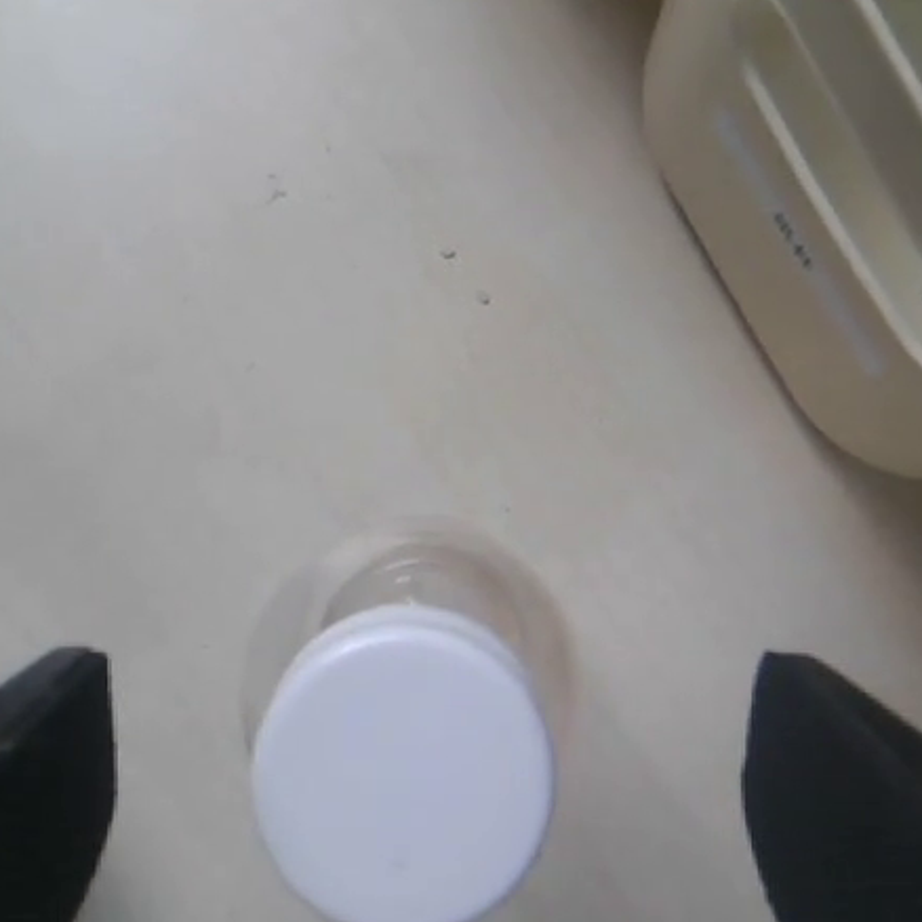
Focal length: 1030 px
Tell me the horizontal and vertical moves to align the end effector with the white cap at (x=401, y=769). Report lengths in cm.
Left by 0.4 centimetres, down by 1.1 centimetres
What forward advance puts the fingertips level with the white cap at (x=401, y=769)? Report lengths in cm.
0.6 centimetres
